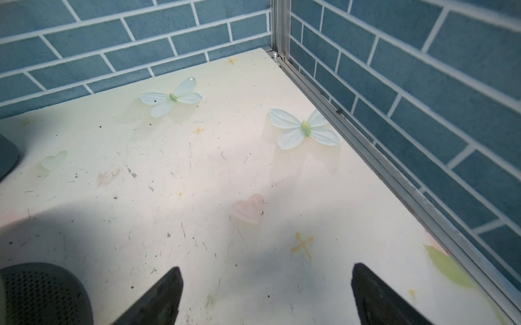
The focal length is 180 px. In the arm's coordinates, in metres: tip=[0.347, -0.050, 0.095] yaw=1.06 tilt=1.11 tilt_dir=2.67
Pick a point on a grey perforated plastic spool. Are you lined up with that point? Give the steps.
Grey perforated plastic spool: pixel (47, 280)
Spot straight below the gripper: (270, 291)
Error right in the picture ~ -0.213 m
Error up in the picture ~ 0.010 m
Picture right, in the arm's axes = (cos(yaw), sin(yaw)) = (cos(1.06), sin(1.06)) = (0.489, 0.872)
Picture up, in the arm's axes = (-sin(yaw), cos(yaw)) = (-0.872, 0.489)
Move = error right * picture right + error up * picture up = -0.213 * (0.489, 0.872) + 0.010 * (-0.872, 0.489) = (-0.113, -0.181) m
New position = tip + move = (0.347, -0.050) + (-0.113, -0.181) = (0.234, -0.231) m
Distance to move = sqrt((-0.113)**2 + (-0.181)**2) = 0.213 m
Lined up (within 0.02 m)? 0.213 >= 0.02, so no
